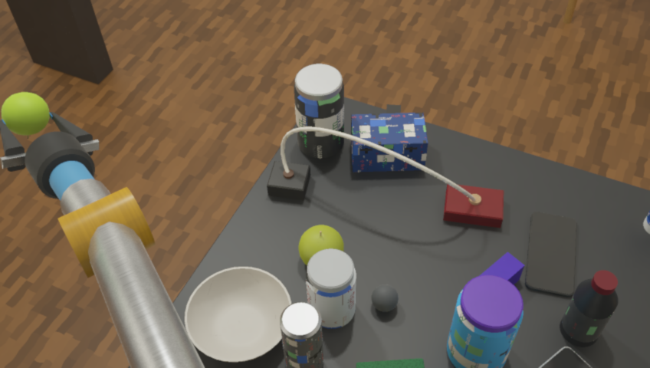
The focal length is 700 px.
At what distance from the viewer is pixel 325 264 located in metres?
0.96

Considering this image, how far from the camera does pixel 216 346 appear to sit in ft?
3.28

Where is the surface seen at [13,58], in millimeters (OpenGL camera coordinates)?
(-1109, 446, -2498)

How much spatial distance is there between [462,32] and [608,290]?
5.835 feet

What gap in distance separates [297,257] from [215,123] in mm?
1244

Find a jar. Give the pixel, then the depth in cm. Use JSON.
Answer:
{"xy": [320, 110], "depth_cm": 113.9}

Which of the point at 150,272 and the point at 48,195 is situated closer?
the point at 150,272

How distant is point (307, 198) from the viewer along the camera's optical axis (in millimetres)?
1180

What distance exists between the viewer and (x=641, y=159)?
2133 millimetres

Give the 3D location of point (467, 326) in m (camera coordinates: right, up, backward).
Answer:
(0.180, -0.179, -0.885)

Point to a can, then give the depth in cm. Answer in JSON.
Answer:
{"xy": [302, 336], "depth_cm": 87.0}

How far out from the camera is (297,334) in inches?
34.27

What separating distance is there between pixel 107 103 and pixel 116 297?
1804 millimetres

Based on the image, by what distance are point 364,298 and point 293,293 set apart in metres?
0.11

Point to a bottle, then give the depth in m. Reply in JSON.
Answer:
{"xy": [589, 310], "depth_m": 0.927}

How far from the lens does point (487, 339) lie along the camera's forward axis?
2.887 ft

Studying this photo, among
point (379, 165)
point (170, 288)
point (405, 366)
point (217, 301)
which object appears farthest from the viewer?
point (170, 288)

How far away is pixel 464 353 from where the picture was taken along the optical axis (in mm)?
933

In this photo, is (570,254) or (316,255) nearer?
(316,255)

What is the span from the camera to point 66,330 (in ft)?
5.91
